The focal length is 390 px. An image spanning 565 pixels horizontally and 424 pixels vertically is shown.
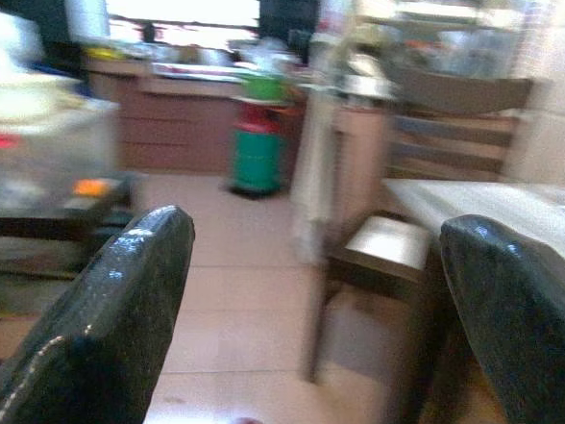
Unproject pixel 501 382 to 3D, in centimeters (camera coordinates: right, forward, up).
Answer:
(4.2, 7.6, -3.3)

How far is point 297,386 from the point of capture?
1018 millimetres

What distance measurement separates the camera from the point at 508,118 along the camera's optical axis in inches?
38.33

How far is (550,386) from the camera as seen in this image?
64 mm

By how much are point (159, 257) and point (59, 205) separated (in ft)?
3.396

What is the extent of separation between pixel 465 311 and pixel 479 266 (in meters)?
0.012

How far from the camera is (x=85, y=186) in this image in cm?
108.6

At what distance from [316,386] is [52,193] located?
2.698 feet

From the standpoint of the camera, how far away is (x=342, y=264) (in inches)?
33.89

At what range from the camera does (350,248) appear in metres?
0.898

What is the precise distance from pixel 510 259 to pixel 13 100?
3.440 ft

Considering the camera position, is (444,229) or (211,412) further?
(211,412)

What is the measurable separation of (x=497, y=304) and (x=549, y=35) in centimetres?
125.7

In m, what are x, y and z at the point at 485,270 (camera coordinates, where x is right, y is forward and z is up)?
(0.042, 0.081, -0.012)

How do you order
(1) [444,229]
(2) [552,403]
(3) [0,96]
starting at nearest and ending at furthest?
(2) [552,403] < (1) [444,229] < (3) [0,96]

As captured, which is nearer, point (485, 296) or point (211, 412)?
point (485, 296)

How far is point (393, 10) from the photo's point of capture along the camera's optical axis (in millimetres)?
1085

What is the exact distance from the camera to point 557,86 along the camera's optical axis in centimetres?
100.4

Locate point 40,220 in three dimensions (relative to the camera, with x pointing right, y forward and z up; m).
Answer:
(-0.585, 0.936, -0.021)

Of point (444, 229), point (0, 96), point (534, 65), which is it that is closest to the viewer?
point (444, 229)

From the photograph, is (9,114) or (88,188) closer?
(9,114)

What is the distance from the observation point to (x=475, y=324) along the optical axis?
0.278ft
